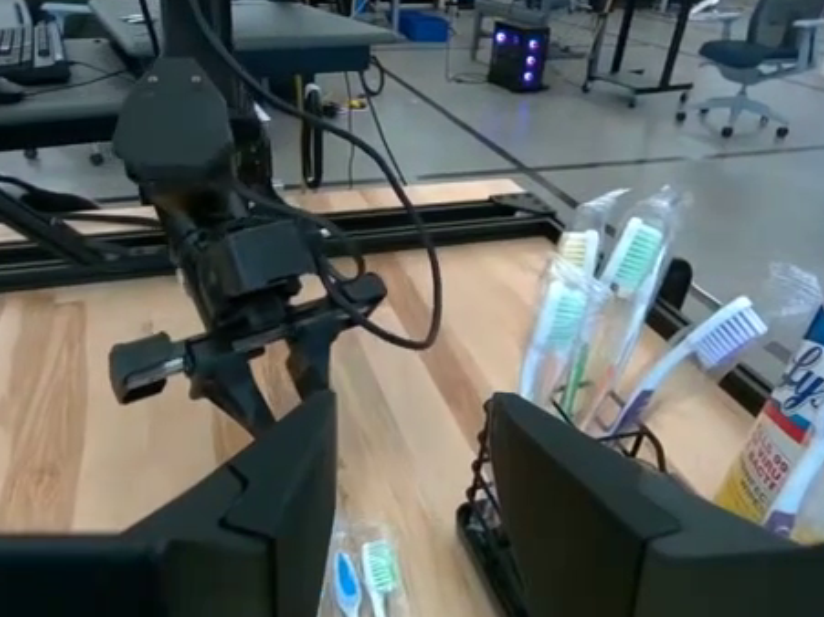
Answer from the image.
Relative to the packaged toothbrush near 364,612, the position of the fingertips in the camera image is higher.
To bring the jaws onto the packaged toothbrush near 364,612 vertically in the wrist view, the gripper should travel 19.4 centimeters down.
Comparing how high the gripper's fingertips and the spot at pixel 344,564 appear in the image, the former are higher.
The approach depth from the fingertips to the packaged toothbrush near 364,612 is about 13.4 centimeters.
